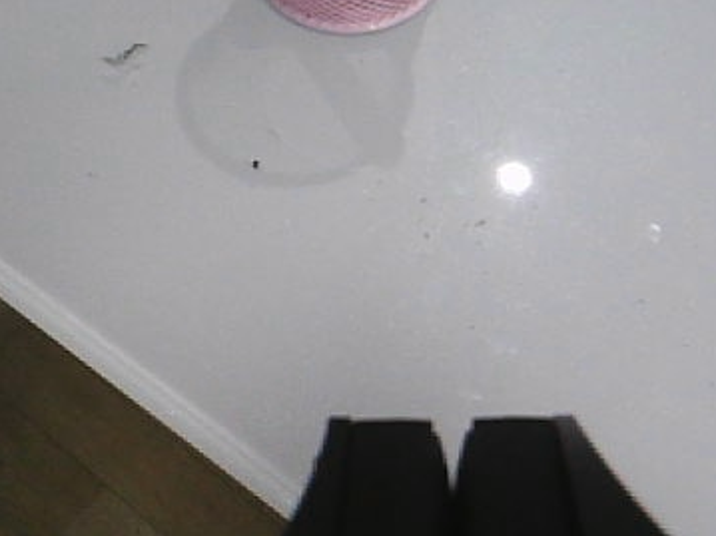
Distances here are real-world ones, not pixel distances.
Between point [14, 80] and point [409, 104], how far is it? Looks like 15.5 cm.
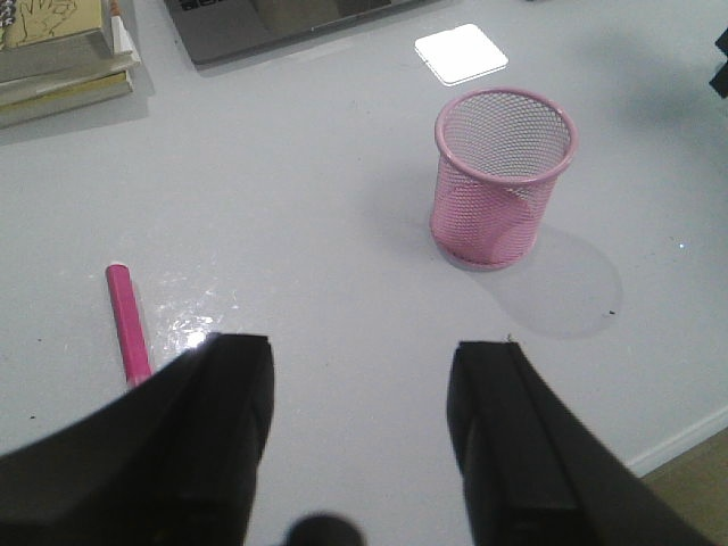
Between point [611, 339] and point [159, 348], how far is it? Looks like 30.6 cm.
